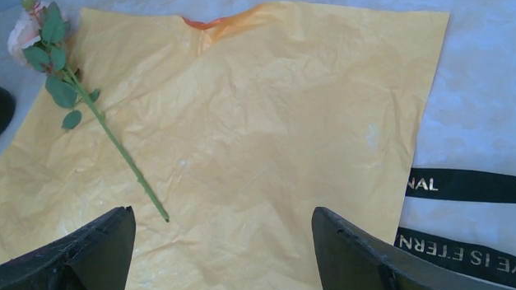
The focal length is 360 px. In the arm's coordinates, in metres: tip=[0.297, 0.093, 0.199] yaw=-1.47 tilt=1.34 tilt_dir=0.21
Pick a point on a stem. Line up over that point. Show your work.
Stem: pixel (73, 81)
Spot straight below the gripper: (313, 275)
Gap right in the image ≈ -0.311 m
Gap up in the image ≈ 0.285 m
Image right, in the arm's axes = (cos(yaw), sin(yaw)) = (cos(-1.47), sin(-1.47)) = (0.101, -0.995)
Image up, in the arm's axes = (-sin(yaw), cos(yaw)) = (0.995, 0.101)
Move = gap right × image right + gap up × image up = -0.311 × (0.101, -0.995) + 0.285 × (0.995, 0.101) = (0.252, 0.338) m
New position = tip + move = (0.297, 0.093) + (0.252, 0.338) = (0.549, 0.431) m
Length of the move = √(0.252² + 0.338²) = 0.422 m
Lined up to begin with (within 0.02 m)? 0.422 ≥ 0.02, so no
